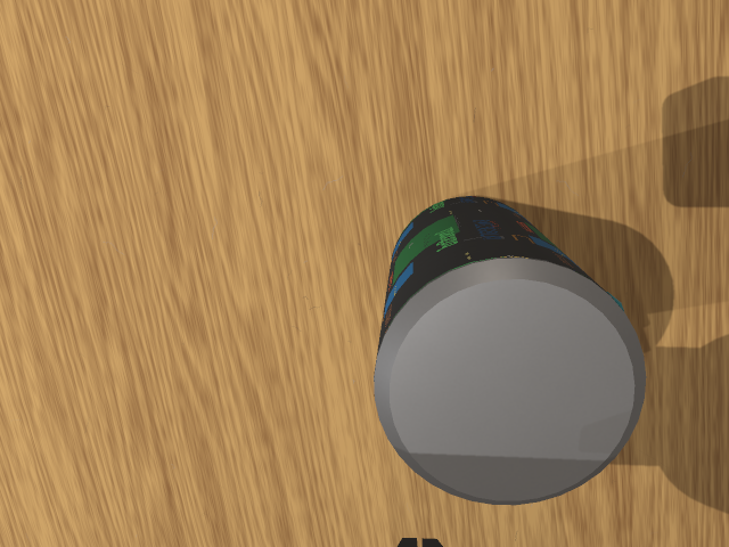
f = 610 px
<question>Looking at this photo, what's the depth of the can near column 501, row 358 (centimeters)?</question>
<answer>Somewhere near 14.4 cm.</answer>
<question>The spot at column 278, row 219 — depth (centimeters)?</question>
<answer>Looks like 26.4 cm.</answer>
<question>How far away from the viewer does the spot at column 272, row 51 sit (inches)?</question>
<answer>Maybe 9.7 in.</answer>
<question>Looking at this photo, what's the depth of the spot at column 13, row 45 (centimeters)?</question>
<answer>Estimated at 25.5 cm.</answer>
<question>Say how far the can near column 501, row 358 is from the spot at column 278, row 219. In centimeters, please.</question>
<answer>Estimated: 14.6 cm.</answer>
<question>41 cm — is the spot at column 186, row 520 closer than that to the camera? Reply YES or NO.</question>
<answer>YES</answer>
